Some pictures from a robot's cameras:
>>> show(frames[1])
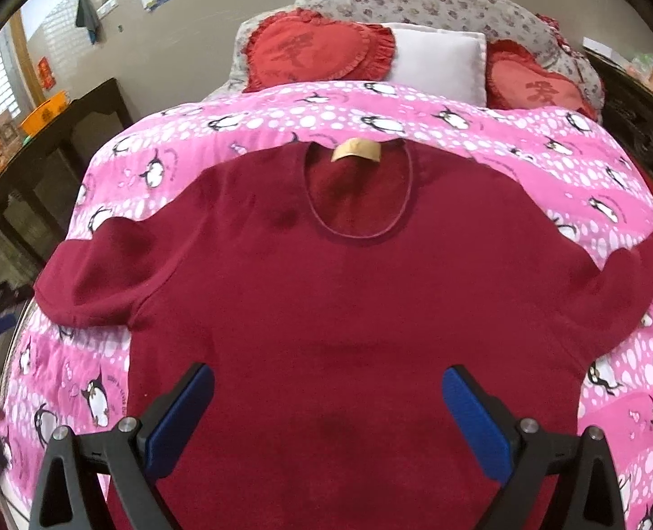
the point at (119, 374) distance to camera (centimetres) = 18.3
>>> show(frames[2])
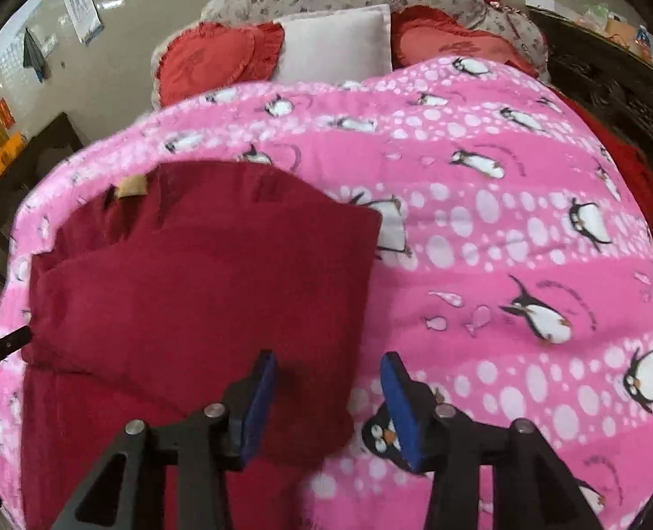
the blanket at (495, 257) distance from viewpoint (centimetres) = 16.8
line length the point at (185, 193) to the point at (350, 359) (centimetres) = 17.9
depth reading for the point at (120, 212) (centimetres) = 20.7
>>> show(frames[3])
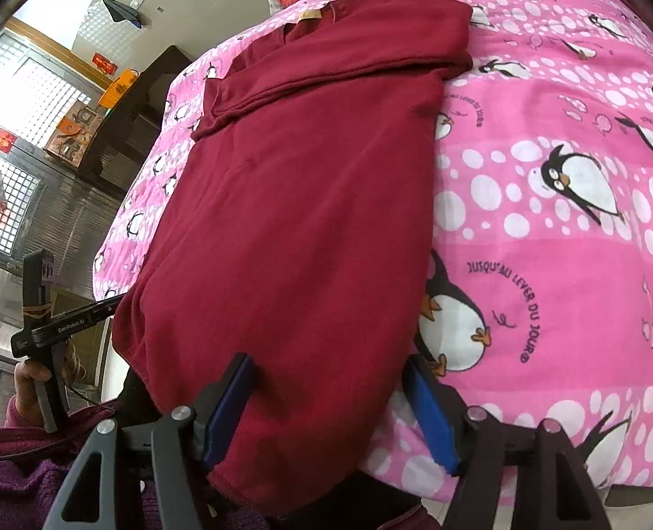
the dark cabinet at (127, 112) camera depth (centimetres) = 112.1
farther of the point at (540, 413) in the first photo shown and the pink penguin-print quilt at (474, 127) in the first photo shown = pink penguin-print quilt at (474, 127) in the first photo shown
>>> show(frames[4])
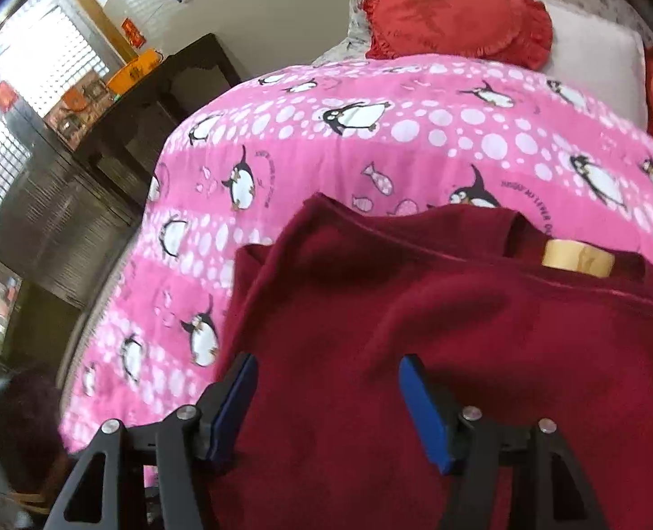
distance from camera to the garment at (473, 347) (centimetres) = 10.6
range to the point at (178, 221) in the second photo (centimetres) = 19.2
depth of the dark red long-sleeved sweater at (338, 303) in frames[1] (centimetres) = 18.6
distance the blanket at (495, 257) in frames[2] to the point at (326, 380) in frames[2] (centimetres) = 14.1
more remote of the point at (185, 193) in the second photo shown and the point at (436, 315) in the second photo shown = point at (185, 193) in the second photo shown
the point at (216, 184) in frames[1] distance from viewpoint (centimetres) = 25.0
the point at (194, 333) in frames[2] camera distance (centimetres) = 14.4
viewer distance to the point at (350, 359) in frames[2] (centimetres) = 13.0
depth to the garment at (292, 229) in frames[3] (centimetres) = 15.5
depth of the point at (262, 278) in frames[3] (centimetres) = 14.3
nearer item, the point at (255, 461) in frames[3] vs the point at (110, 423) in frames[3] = point at (110, 423) in frames[3]
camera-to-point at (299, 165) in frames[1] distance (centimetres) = 24.1
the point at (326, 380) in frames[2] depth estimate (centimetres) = 12.2
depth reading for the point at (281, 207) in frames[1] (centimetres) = 23.5
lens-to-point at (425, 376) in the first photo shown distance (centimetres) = 15.6
